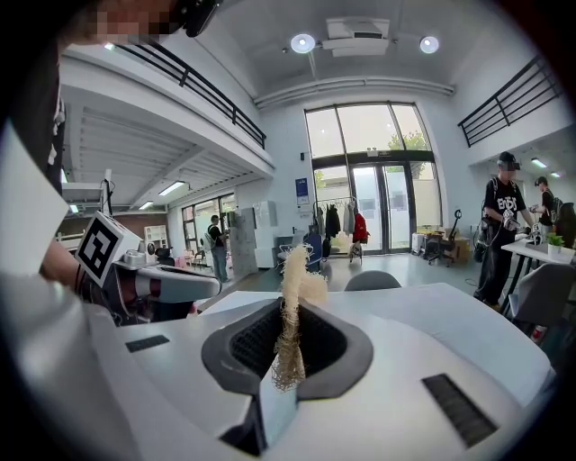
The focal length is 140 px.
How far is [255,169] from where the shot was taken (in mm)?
2946

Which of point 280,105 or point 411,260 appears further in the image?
point 280,105

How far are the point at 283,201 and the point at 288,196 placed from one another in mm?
168

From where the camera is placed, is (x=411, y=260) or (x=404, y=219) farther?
(x=404, y=219)

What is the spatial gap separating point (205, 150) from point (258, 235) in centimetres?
219.9

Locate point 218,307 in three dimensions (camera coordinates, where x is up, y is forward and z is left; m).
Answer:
(-0.366, 0.554, 0.347)

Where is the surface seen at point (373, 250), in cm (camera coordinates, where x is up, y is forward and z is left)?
(-52.2, 325.7, -221.6)

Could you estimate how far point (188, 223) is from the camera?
4703mm

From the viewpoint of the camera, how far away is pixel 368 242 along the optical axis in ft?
10.840

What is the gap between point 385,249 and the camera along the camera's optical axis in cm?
315.1

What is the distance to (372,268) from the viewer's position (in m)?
2.510

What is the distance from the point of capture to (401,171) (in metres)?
2.870

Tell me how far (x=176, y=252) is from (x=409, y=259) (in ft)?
25.571

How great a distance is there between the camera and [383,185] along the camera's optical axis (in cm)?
306.2

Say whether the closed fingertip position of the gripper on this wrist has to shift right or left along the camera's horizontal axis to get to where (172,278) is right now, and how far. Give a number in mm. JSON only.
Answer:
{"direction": "left", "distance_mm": 124}

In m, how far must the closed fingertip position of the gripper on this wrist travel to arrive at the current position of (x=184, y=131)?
2.116

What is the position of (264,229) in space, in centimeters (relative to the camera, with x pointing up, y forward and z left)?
(4.9, 333.7, 66.3)

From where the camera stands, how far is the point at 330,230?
3.123 metres

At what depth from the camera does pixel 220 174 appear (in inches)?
130.37

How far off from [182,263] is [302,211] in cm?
311.8

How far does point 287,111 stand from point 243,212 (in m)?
3.360

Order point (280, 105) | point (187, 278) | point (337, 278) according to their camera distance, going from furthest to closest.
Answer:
point (280, 105) > point (337, 278) > point (187, 278)

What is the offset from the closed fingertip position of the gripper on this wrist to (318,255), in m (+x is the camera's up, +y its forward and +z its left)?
(-0.362, 2.173, -0.479)

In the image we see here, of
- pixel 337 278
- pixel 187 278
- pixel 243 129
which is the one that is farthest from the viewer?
pixel 243 129

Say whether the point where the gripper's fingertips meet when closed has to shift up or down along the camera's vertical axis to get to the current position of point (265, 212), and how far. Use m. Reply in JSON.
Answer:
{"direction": "up", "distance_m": 0.533}

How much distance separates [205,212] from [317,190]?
13.012ft

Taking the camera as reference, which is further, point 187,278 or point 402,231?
point 402,231
